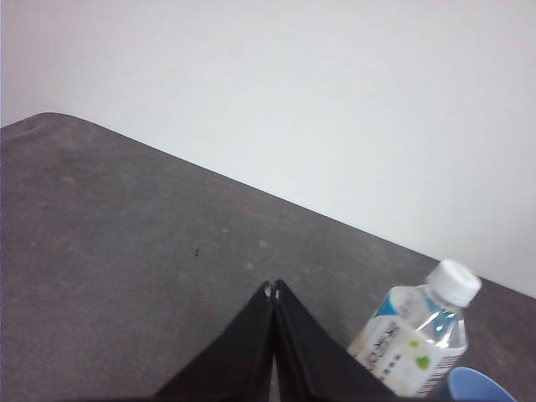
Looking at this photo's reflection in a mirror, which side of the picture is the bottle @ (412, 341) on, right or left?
left

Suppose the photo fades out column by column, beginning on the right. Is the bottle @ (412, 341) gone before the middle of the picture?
yes

